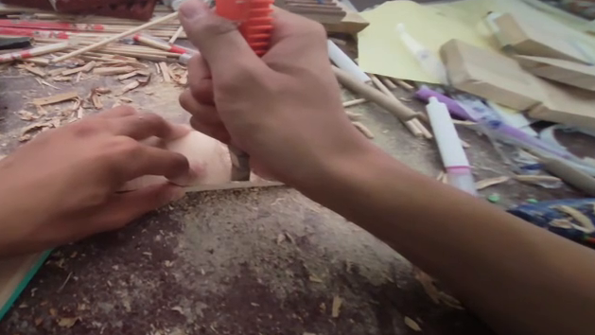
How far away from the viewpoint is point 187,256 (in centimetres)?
18.7

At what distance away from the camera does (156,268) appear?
0.174 meters

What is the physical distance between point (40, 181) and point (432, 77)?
387 millimetres

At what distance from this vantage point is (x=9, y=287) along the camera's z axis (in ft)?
0.388

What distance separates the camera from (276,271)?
210mm

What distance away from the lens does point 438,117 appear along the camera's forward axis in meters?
0.350

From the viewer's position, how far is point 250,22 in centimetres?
13.7

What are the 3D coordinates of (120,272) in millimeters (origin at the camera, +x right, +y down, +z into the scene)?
(-95, 84, 162)

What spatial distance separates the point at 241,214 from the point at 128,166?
0.110 m

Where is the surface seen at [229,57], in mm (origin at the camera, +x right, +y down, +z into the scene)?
(-25, -62, 129)

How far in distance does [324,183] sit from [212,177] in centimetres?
8.3

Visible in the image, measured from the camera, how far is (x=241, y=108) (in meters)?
0.134

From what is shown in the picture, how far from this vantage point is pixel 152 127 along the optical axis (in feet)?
0.555

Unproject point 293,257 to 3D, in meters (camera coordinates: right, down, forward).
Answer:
(-0.004, 0.075, 0.220)

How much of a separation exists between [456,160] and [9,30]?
16.85 inches

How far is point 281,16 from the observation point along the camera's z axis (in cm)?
14.6
